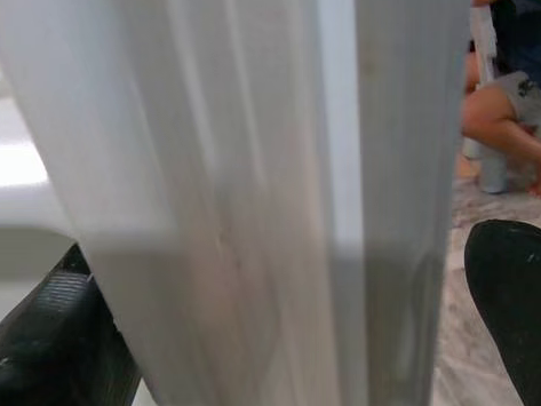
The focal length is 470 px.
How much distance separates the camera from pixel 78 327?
66 millimetres

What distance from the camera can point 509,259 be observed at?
84mm

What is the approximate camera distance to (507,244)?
0.088 meters

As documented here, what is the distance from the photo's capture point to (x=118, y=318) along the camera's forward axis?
8.1cm

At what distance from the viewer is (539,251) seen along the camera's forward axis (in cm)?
7.7

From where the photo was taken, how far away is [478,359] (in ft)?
3.051

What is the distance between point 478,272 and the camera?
0.095m
